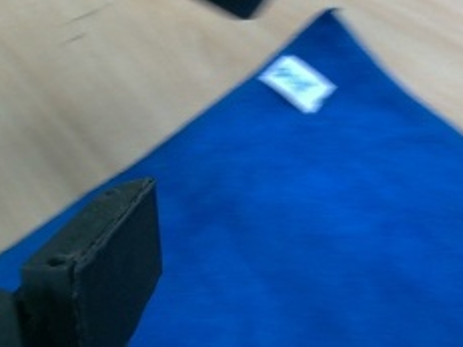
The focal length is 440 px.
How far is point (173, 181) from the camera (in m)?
0.224
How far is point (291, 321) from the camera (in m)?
0.179
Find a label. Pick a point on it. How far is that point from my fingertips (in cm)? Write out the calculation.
Where the fingertips would meet: pixel (315, 207), depth ≈ 11.2 cm
Label: pixel (295, 83), depth ≈ 24.8 cm
Ahead = object depth - fingertip depth = 24.8 - 11.2 = 13.6 cm
Right of the fingertips ≈ -0.1 cm
Down from the fingertips ≈ -6.1 cm
Straight-line distance = √(ahead² + right² + down²) = √(13.6² + (-0.1)² + (-6.1)²) = 14.9 cm
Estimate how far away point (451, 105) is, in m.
0.249
